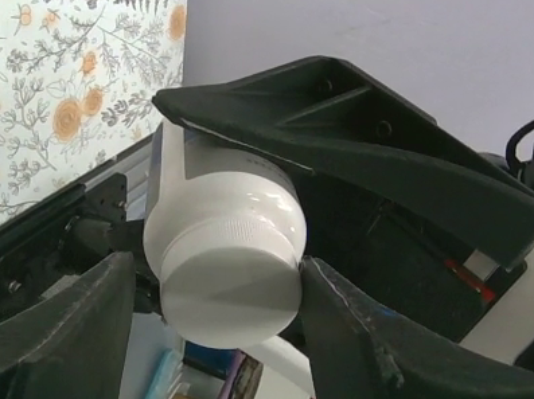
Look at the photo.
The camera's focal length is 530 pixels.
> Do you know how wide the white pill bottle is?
0.047 m
